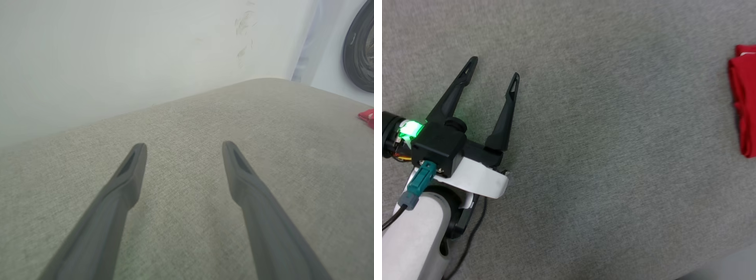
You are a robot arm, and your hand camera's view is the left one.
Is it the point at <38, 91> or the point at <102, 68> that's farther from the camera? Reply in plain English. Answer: Ranking the point at <38, 91> and the point at <102, 68> by depth, the farther comes out as the point at <102, 68>.
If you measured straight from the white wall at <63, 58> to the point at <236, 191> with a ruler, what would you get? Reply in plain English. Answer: Taking depth into account, the white wall at <63, 58> and the point at <236, 191> are 388 millimetres apart.
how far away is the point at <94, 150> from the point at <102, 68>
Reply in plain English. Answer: Taking depth into account, the point at <102, 68> and the point at <94, 150> are 256 millimetres apart.
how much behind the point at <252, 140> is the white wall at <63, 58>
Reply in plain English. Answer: The distance from the camera to the white wall at <63, 58> exceeds that to the point at <252, 140> by 117 millimetres.
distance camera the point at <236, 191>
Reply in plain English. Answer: In this image, the depth of the point at <236, 191> is roughly 86 millimetres.
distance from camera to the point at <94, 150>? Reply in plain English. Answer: Relative to the camera, the point at <94, 150> sits at a depth of 201 millimetres.
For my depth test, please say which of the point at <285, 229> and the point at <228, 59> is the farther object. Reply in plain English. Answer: Of the point at <285, 229> and the point at <228, 59>, the more remote from the camera is the point at <228, 59>.
